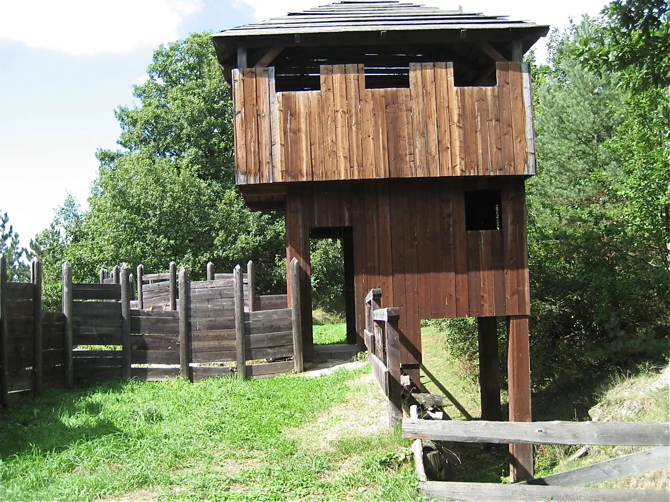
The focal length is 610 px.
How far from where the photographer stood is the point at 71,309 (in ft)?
36.4

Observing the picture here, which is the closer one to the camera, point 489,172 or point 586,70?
point 489,172

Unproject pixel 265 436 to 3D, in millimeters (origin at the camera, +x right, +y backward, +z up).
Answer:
(-900, -7863, -2407)

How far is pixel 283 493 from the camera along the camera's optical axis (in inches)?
247

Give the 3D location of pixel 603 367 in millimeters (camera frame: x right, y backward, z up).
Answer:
(7099, -16094, -3079)

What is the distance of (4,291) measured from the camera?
950 centimetres

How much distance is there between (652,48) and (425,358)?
42.6ft

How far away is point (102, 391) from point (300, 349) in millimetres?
3559

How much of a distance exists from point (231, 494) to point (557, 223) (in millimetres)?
17328

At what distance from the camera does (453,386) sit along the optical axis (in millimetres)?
18312

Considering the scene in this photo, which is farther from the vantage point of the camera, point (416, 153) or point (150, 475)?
point (416, 153)

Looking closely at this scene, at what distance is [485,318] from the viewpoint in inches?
577

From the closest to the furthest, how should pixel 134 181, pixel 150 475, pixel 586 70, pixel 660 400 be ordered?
pixel 150 475, pixel 660 400, pixel 586 70, pixel 134 181

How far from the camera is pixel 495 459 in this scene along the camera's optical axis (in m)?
13.8

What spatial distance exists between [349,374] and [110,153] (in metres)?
28.0

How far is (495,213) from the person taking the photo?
50.3 ft

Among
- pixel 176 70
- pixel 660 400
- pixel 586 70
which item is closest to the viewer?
pixel 660 400

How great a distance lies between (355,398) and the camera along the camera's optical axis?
9.40m

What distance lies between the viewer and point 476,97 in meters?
11.3

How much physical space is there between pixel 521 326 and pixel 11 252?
112 feet

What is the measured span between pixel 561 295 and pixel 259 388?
415 inches

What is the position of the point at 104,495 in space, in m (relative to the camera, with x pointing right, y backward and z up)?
(-2.35, -6.20, -2.49)

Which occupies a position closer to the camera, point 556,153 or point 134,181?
point 556,153
